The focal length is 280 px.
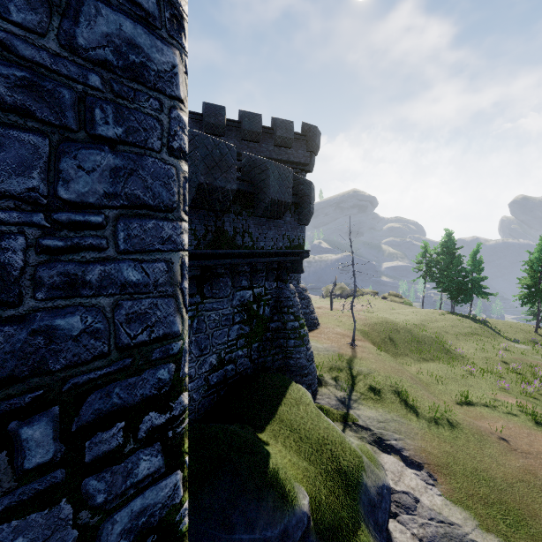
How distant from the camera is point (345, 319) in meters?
25.3

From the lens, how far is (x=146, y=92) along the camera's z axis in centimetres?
214

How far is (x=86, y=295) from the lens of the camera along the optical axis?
76.6 inches

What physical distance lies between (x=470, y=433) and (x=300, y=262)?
973cm

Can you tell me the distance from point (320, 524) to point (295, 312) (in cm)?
737

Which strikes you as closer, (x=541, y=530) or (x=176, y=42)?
(x=176, y=42)

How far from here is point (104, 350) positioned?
207 cm

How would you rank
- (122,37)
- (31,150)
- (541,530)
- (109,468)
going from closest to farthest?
(31,150) → (122,37) → (109,468) → (541,530)

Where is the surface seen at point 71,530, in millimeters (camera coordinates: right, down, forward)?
(-1402, 1832, 2006)

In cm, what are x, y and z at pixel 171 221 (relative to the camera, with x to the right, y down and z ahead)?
(-84, -42, 240)

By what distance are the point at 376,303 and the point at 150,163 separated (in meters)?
54.5

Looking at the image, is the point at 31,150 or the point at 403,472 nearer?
the point at 31,150

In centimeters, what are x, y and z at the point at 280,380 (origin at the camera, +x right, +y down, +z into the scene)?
(37, 430, 1106)

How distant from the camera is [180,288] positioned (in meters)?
2.55

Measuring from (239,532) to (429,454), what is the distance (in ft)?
24.4

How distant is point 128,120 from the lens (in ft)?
6.74

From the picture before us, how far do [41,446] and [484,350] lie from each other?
2973 cm

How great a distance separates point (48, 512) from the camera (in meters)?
1.89

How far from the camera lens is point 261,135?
20.3m

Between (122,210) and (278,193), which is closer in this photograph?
(122,210)

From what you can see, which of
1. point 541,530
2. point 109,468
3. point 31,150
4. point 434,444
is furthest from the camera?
point 434,444

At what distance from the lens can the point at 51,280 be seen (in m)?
1.78

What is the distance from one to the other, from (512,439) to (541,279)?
35899 mm
